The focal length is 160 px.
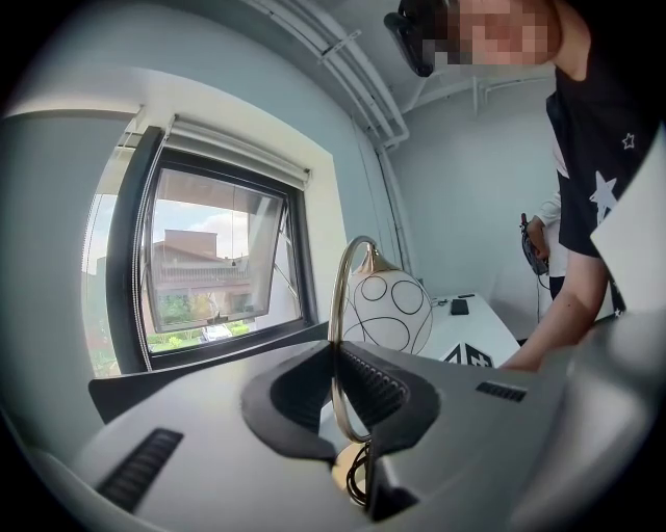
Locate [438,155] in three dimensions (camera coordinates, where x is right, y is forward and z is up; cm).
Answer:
(130.4, 147.1, 136.4)

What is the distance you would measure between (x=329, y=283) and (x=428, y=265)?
1.45m

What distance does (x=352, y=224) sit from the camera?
0.76 m

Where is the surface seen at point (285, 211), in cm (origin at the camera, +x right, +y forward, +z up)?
(-27.0, 86.5, 31.8)

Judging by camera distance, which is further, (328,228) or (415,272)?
(415,272)

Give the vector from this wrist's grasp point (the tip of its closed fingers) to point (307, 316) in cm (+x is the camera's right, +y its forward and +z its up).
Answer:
(-13.4, 66.6, -20.5)

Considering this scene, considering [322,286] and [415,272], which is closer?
[322,286]

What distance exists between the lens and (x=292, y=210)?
2.748 feet

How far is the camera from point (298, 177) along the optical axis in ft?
2.52

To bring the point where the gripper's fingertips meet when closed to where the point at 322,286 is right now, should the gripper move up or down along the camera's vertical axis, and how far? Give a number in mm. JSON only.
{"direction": "down", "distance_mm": 47}

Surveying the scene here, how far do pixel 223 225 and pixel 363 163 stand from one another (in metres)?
1.15

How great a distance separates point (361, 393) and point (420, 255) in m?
1.93

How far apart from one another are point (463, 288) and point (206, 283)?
7.136 feet

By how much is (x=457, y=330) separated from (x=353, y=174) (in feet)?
3.62

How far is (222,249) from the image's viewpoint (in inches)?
24.92

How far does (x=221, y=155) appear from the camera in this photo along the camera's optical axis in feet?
1.52

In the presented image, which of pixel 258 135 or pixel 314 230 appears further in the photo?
pixel 314 230

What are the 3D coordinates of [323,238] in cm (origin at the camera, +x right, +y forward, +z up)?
(-4.5, 76.5, 13.7)

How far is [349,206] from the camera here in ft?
2.53

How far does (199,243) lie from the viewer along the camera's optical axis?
546 mm

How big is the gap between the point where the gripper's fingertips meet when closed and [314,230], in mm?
738

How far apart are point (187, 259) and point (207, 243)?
0.358ft

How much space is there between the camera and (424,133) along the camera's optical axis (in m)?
1.52

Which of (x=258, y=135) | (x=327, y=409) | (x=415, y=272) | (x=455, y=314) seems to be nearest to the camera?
(x=327, y=409)

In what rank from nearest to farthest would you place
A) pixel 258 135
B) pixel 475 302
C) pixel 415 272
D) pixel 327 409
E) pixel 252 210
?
pixel 327 409, pixel 258 135, pixel 252 210, pixel 475 302, pixel 415 272

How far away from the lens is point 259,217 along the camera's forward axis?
0.80m

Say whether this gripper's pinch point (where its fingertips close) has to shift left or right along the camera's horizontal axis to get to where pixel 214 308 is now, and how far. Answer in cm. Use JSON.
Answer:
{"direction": "left", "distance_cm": 54.5}
